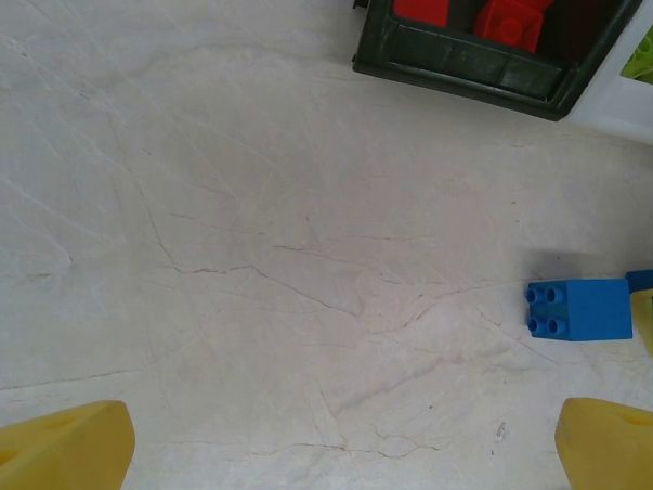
In the gripper's own coordinates, how far up or down is the red lego at [509, 22] from its approach axis? Up 8.9 centimetres
Report the distance the blue lego at [569, 309] lies ahead of the fingertips along the gripper's heading. 11.5 centimetres
how far is the red lego at [509, 22] off the gripper centerline, left or right? Right 9.4 centimetres
Can you tell how far the black container at [451, 60] is from the camera? 20.9 centimetres
lateral delta fingertips to the black container at [451, 60] Right 5.4 centimetres
In order to align with the blue lego at [569, 309], should the arm translate left or right? Right
Would a 8.6 centimetres advance of the TCP along its approach vector fall short of the red lego at [509, 22]? Yes
